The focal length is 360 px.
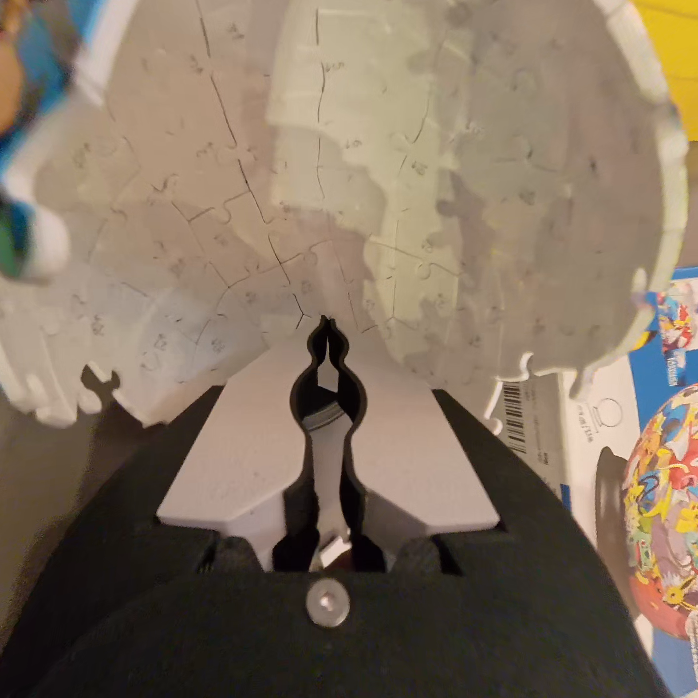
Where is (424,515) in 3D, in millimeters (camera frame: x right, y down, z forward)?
(13, 31, 66)

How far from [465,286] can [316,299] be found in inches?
2.38

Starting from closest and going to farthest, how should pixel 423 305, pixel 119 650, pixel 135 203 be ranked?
pixel 119 650
pixel 135 203
pixel 423 305

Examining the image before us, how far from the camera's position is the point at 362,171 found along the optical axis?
119 millimetres

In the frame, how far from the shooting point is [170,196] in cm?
10.1

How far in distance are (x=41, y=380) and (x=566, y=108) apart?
0.326 ft

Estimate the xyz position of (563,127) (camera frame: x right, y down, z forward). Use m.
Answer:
(0.040, -0.042, 0.072)

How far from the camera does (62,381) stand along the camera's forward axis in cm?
6.3

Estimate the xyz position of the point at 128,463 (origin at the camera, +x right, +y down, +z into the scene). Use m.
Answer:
(-0.046, 0.024, 0.071)

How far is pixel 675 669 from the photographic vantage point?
0.164 metres

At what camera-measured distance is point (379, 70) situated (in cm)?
9.0

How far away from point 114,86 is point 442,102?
7.4cm

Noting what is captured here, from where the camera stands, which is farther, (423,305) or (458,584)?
(423,305)

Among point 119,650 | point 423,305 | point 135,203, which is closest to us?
point 119,650

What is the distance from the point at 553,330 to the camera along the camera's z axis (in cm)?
9.2

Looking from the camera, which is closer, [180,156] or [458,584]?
[458,584]

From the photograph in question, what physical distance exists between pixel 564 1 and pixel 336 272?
0.107 metres

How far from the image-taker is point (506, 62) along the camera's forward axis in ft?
0.236

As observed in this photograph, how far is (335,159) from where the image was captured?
0.117 m

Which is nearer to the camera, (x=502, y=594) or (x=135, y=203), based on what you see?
(x=502, y=594)

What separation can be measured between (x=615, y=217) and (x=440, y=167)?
56 millimetres

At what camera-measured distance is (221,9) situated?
0.220 ft

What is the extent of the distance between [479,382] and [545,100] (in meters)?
0.076
